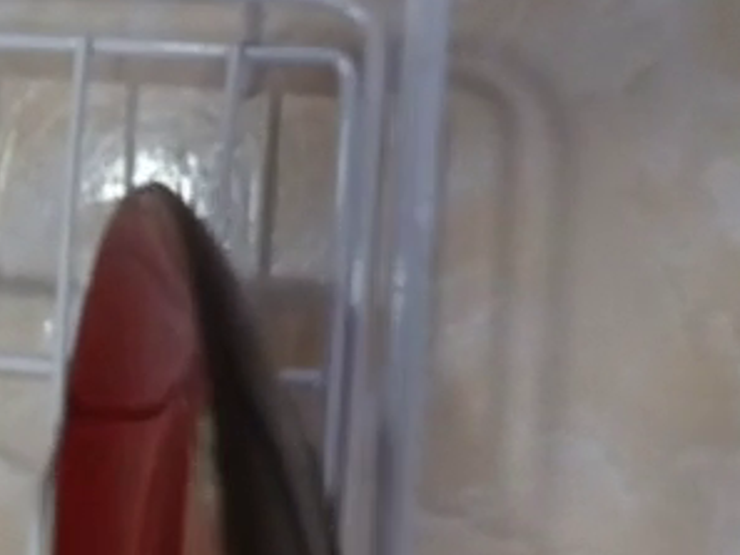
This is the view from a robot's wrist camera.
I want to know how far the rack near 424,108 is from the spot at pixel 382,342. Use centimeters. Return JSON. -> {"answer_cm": 4.9}
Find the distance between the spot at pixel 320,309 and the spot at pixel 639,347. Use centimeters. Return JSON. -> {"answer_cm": 6.5}
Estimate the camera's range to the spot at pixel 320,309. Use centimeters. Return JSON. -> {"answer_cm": 25.7}
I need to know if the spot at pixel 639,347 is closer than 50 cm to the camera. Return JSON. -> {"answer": true}
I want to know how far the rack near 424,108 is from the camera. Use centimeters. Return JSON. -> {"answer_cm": 25.9}
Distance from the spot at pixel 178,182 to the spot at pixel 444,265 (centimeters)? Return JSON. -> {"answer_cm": 5.7}
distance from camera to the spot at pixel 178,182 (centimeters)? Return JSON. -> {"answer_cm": 26.0}
